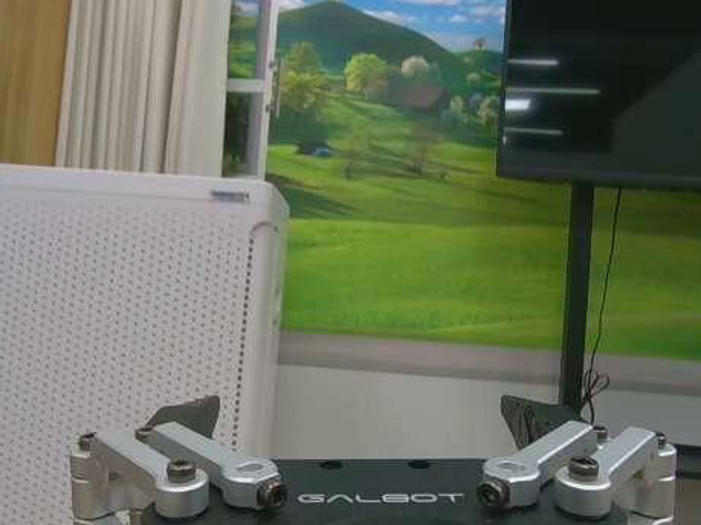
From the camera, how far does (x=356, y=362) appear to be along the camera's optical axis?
1496 millimetres

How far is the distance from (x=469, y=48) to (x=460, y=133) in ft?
0.723

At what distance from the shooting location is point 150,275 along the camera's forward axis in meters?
1.035

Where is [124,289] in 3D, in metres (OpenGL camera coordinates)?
(-0.394, -0.046, -1.034)

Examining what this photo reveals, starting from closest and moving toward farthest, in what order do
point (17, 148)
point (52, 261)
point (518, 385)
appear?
point (52, 261), point (17, 148), point (518, 385)

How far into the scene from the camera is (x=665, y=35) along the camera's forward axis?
126.2cm

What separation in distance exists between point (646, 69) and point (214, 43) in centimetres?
97.2

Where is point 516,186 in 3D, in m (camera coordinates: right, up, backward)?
(0.409, 0.187, -1.501)

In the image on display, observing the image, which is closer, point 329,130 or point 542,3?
point 542,3

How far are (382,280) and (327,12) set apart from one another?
0.701 m

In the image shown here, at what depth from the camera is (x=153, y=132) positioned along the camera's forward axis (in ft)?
4.621

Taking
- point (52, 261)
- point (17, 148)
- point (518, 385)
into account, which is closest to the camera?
point (52, 261)

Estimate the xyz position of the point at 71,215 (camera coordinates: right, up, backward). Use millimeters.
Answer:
(-494, 83, -1044)

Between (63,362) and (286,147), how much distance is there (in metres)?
0.765

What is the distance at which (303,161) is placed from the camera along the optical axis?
152.8 centimetres

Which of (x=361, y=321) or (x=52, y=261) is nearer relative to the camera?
(x=52, y=261)

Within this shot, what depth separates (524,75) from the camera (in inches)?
50.22

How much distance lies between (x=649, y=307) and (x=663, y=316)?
0.039 m

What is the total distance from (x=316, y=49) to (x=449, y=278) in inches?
26.53

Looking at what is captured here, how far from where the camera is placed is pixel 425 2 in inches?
60.72

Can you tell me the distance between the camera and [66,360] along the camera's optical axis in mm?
1029

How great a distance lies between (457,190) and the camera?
1.512 meters
